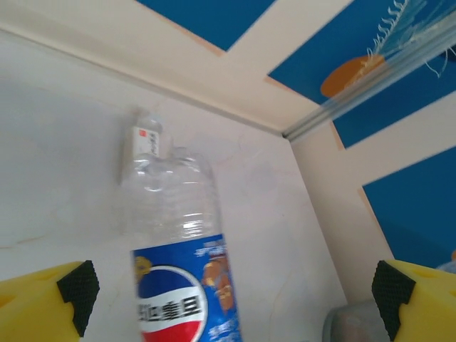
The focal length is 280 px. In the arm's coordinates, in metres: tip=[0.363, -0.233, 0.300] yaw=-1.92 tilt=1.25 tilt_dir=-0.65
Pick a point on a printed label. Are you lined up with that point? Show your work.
Printed label: pixel (184, 290)
Spot straight below the gripper: below the image
Error right in the image ≈ 0.034 m
Error up in the image ≈ 0.019 m
Image right, in the arm's axes = (cos(yaw), sin(yaw)) = (cos(-1.92), sin(-1.92)) = (-0.342, -0.940)
Image up, in the arm's axes = (-sin(yaw), cos(yaw)) = (0.940, -0.342)
Move = error right * image right + error up * image up = 0.034 * (-0.342, -0.940) + 0.019 * (0.940, -0.342) = (0.006, -0.038) m
Target = tip + move = (0.363, -0.233) + (0.006, -0.038) = (0.369, -0.271) m
Distance to move = sqrt(0.006^2 + (-0.038)^2) = 0.038 m
Lined up (within 0.02 m)? 0.038 >= 0.02, so no
